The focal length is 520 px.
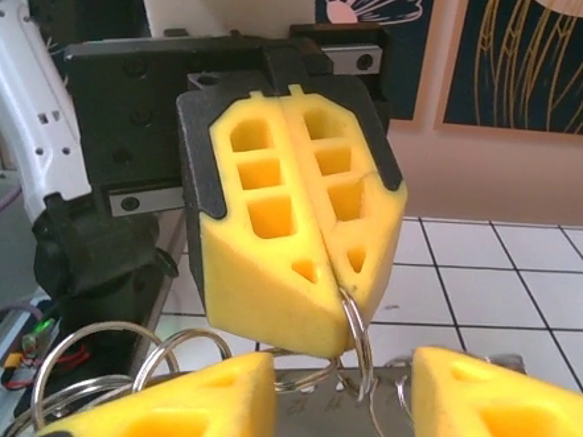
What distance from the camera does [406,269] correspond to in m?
0.609

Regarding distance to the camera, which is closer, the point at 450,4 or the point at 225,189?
the point at 225,189

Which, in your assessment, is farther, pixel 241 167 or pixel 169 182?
pixel 169 182

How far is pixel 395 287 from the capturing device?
58.2 centimetres

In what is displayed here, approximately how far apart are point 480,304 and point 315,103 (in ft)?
1.598

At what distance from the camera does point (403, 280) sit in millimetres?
592

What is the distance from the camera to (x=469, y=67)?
67.1cm

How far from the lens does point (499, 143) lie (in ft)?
2.370

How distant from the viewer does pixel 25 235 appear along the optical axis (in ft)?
2.059

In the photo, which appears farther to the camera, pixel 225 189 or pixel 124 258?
pixel 124 258

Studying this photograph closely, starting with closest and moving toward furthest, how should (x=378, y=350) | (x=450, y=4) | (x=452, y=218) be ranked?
(x=378, y=350), (x=450, y=4), (x=452, y=218)

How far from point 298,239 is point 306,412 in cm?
36.1

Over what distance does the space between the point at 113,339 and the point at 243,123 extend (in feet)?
1.287

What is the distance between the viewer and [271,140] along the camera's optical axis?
0.130 metres

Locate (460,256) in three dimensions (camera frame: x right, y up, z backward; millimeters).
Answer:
(209, -47, -634)

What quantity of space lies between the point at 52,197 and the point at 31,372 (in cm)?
15.6

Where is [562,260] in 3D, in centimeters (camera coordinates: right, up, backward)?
(34.3, -5.4, -63.9)

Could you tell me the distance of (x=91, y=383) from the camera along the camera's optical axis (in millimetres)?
442

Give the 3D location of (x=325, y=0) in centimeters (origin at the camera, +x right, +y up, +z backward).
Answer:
(4.3, 27.0, -62.9)

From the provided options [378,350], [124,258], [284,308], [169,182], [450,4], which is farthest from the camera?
[450,4]

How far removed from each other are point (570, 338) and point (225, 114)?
1.703 ft

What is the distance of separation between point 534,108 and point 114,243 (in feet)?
1.892

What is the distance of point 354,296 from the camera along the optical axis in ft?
0.362
